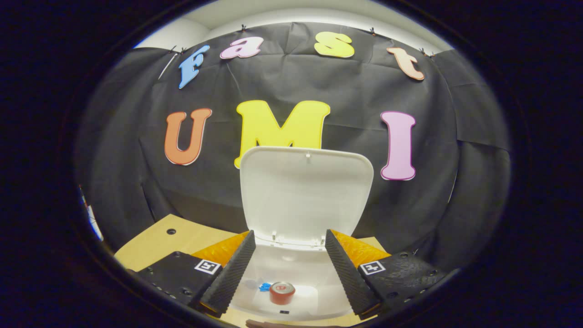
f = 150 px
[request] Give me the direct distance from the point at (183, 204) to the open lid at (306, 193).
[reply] ~72.0 centimeters.
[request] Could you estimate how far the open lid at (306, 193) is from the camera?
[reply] ~21.1 centimeters.
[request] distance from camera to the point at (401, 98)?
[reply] ~41.0 centimeters.
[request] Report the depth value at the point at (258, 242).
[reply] ~24.2 centimeters.
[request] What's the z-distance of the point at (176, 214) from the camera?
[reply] ~60.9 centimeters.
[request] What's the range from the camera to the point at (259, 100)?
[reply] ~50.0 centimeters.
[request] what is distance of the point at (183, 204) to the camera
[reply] ~57.9 centimeters.
